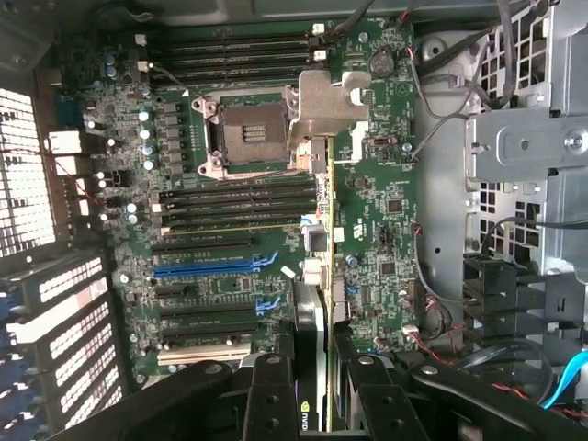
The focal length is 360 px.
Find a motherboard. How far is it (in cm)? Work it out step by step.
Pixel: (225, 209)
Opposite edges: (90, 210), (416, 193)
Size in the image = sqrt((416 - 90)^2 + (210 - 193)^2) = 326 px
Actual size: about 29.0 cm
Depth = focal length * actual size / size in the image = 360 * 29.0 / 326 = 32.0 cm
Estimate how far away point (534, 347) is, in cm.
25.6
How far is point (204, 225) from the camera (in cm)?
32.3
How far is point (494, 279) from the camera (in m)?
0.265
